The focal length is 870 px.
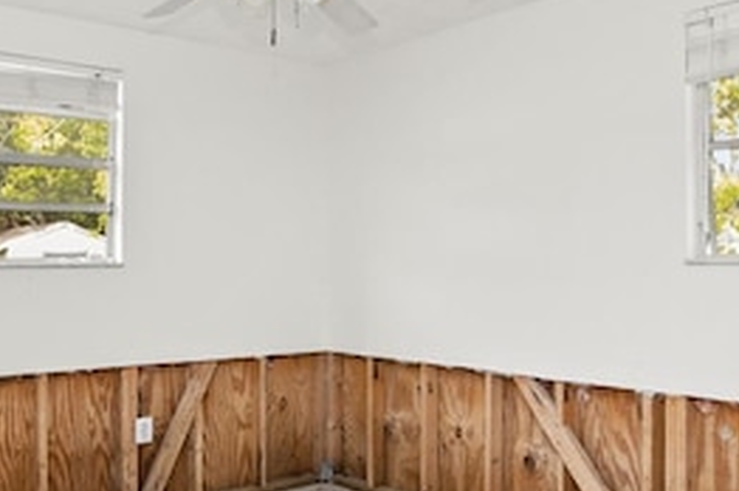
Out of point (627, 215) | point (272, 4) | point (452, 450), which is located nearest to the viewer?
point (272, 4)

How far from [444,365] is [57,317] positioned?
2223 mm

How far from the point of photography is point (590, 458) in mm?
4342

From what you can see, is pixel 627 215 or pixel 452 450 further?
pixel 452 450

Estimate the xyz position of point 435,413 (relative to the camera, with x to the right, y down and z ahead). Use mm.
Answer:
(393, 1026, 5173)

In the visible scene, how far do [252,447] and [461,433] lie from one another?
1.38 m

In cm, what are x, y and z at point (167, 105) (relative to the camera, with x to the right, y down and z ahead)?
(-120, -79, 519)

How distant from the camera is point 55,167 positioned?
4758mm

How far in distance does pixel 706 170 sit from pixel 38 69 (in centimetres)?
340

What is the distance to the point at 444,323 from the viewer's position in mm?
5134

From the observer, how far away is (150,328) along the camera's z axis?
5.00 metres

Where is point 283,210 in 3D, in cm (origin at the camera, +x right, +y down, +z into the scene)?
(-58, -21, 574)

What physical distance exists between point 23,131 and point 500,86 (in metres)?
2.58

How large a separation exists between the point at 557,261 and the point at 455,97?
1.20 meters

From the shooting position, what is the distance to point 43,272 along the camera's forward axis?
181 inches

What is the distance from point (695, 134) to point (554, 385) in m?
1.38

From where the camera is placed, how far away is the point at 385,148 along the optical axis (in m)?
5.60

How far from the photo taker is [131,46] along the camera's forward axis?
5049 millimetres

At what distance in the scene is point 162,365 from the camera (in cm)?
506

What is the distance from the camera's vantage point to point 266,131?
5.68 meters

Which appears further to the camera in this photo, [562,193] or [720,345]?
[562,193]

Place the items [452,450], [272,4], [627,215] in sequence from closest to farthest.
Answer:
[272,4] < [627,215] < [452,450]
